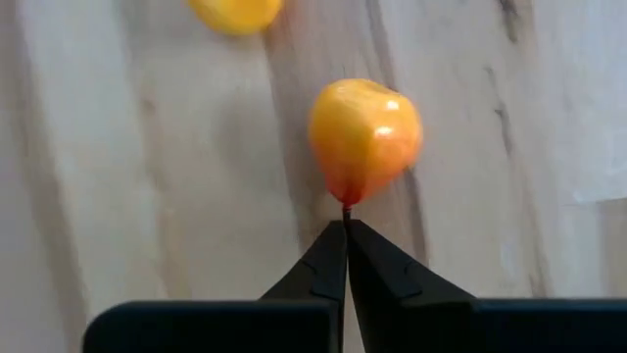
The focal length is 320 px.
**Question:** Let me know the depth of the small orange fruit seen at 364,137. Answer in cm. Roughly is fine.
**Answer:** 9 centimetres

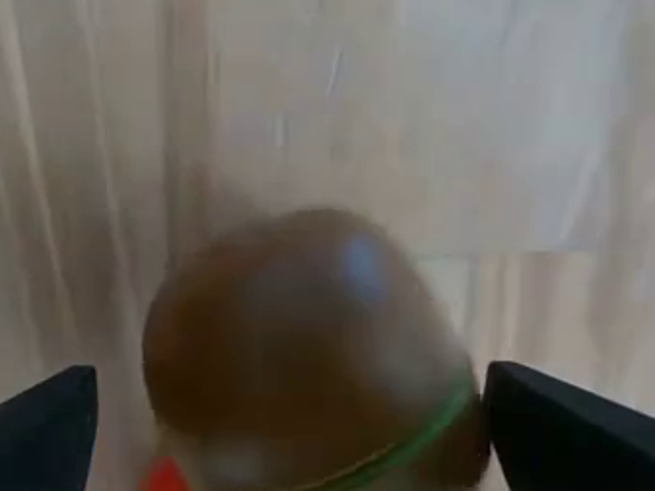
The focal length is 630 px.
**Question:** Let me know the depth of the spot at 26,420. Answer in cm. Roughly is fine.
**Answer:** 8 centimetres

